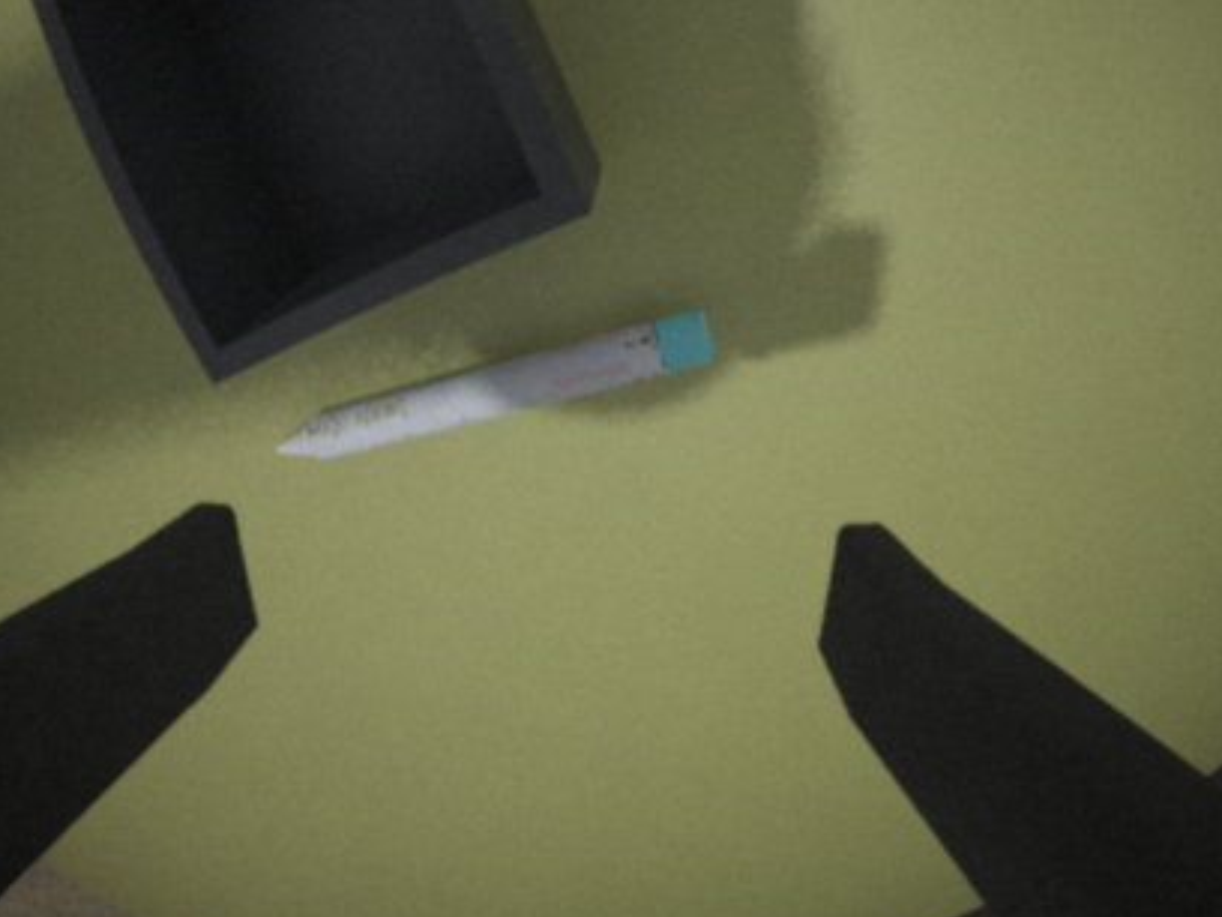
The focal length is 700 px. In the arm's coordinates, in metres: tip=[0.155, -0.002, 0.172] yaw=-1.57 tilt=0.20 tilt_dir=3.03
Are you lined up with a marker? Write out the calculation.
Marker: at (507, 388)
Going straight down, the gripper lands at: (579, 291)
Error right in the image ≈ -0.020 m
Error up in the image ≈ -0.025 m
Image right, in the arm's axes = (cos(yaw), sin(yaw)) = (cos(-1.57), sin(-1.57)) = (0.001, -1.000)
Image up, in the arm's axes = (-sin(yaw), cos(yaw)) = (1.000, 0.001)
Move = error right × image right + error up × image up = -0.020 × (0.001, -1.000) + (-0.025) × (1.000, 0.001) = (-0.025, 0.020) m
Target = tip + move = (0.155, -0.002) + (-0.025, 0.020) = (0.130, 0.018) m
Distance to move = √((-0.025)² + 0.020²) = 0.032 m
Lined up (within 0.02 m)? 0.032 ≥ 0.02, so no
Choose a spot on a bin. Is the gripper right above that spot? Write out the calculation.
Bin: at (309, 58)
Going straight down, the gripper lands at: (579, 291)
Error right in the image ≈ -0.077 m
Error up in the image ≈ 0.071 m
Image right, in the arm's axes = (cos(yaw), sin(yaw)) = (cos(-1.57), sin(-1.57)) = (0.001, -1.000)
Image up, in the arm's axes = (-sin(yaw), cos(yaw)) = (1.000, 0.001)
Move = error right × image right + error up × image up = -0.077 × (0.001, -1.000) + 0.071 × (1.000, 0.001) = (0.071, 0.077) m
Target = tip + move = (0.155, -0.002) + (0.071, 0.077) = (0.226, 0.075) m
Distance to move = √(0.071² + 0.077²) = 0.105 m
Lined up (within 0.02 m)? 0.105 ≥ 0.02, so no
